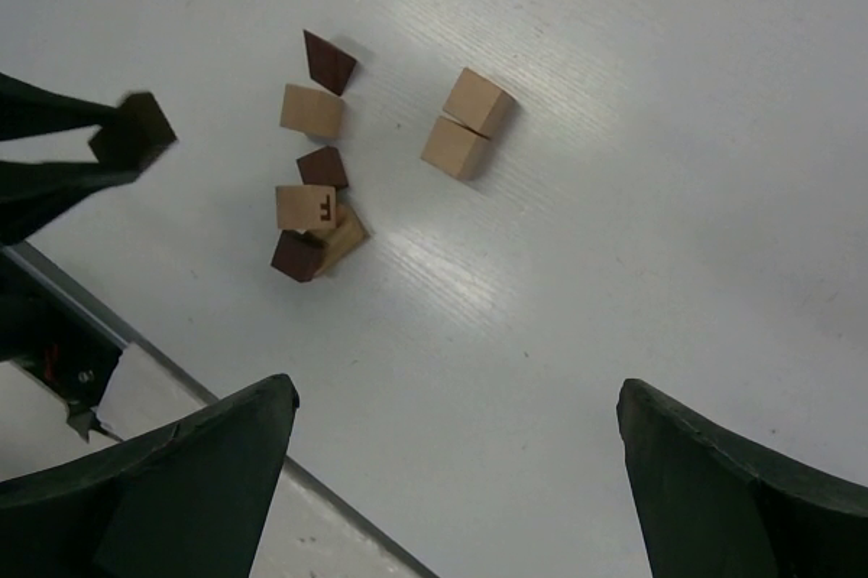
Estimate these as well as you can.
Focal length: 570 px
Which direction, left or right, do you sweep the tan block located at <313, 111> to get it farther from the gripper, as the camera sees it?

left

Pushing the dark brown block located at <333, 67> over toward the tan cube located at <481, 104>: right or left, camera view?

right

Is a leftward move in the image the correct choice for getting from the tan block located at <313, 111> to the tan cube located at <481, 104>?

no

